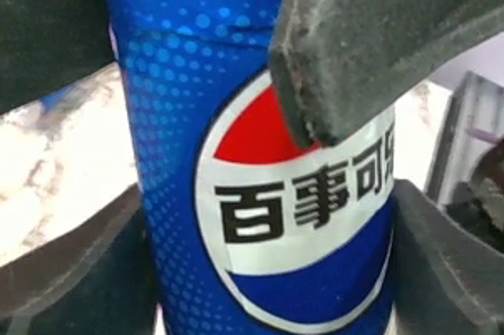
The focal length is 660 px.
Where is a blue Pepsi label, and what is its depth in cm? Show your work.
Location: (270, 228)
Endpoints: (143, 196), (392, 151)
Apparent span = √((392 - 143)² + (196 - 151)²) = 253 px
Real span ≈ 4.4 cm
Distance = focal length · real span / apparent span = 660 · 4.4 / 253 = 11.5 cm
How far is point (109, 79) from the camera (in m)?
0.626
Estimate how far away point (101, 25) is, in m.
0.126
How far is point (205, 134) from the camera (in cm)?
10.0
